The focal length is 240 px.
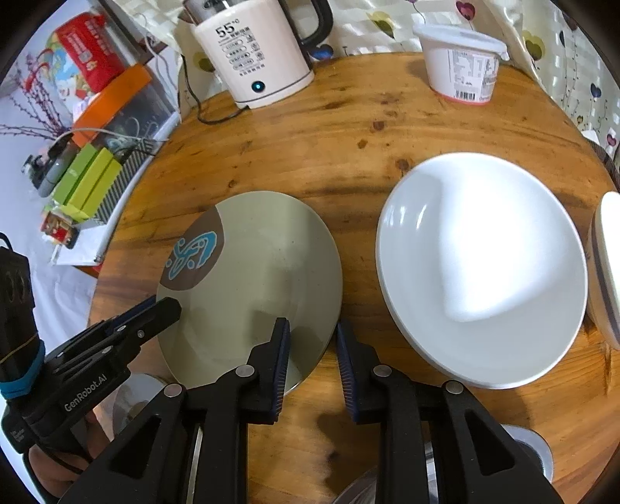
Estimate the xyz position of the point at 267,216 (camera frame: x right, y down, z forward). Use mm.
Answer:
(-28, -31, 156)

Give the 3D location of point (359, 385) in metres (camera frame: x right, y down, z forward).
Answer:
(0.017, 0.042, 0.072)

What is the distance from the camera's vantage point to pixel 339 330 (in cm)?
10.9

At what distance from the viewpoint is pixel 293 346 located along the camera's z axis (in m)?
0.124

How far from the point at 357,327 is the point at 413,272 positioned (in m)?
0.063

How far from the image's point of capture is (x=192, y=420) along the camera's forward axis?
0.060m

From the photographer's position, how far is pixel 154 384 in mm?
137

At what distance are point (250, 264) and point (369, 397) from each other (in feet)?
0.375

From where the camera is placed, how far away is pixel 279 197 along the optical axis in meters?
0.154

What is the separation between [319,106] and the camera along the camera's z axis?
0.843 feet

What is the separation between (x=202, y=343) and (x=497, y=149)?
303 millimetres

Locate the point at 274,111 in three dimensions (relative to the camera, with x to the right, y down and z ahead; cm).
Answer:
(-5.0, -21.5, 28.6)

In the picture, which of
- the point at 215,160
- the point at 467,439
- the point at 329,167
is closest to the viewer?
the point at 467,439

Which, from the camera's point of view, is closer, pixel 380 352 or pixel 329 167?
pixel 380 352

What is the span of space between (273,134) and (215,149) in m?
0.093

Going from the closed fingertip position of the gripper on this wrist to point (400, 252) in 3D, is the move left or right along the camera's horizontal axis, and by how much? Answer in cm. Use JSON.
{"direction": "right", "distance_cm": 3.5}

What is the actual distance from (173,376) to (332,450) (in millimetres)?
144

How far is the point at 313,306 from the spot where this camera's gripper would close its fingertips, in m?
0.013

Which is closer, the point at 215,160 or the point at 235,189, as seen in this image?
the point at 235,189

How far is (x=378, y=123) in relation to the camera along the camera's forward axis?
0.211 meters

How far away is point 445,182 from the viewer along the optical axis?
93 mm

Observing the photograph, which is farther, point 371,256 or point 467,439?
point 371,256

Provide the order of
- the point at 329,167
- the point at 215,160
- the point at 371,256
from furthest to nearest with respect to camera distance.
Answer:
the point at 215,160 > the point at 329,167 > the point at 371,256

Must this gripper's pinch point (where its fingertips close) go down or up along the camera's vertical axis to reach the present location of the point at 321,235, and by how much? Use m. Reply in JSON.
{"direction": "up", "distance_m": 0.052}

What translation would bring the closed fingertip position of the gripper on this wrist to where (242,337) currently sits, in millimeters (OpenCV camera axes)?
(-43, 10, 11)

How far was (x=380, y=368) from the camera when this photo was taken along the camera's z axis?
0.250 ft

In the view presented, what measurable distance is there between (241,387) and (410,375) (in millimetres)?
98
